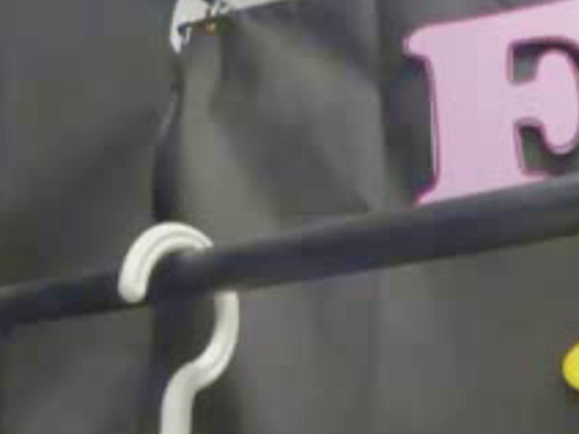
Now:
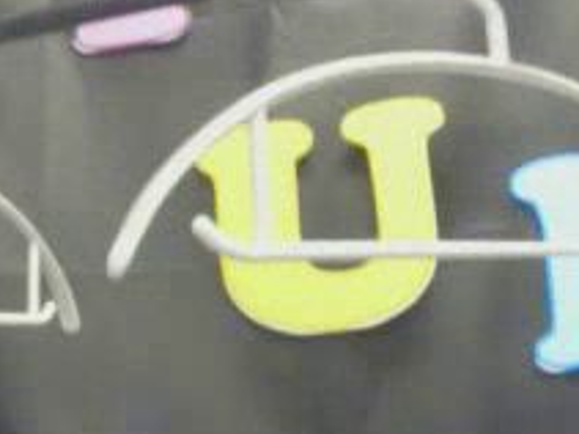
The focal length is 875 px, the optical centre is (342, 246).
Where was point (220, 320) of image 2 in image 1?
out of view
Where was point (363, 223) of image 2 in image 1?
out of view
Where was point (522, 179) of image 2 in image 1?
out of view
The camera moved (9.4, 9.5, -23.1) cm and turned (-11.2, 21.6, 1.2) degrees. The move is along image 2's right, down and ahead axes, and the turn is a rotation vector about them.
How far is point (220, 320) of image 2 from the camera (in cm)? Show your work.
Match in image 1: out of view, so can't triangulate
Depth ~ 101.0 cm
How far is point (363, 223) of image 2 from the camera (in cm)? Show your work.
Match in image 1: out of view, so can't triangulate
Depth ~ 108.0 cm
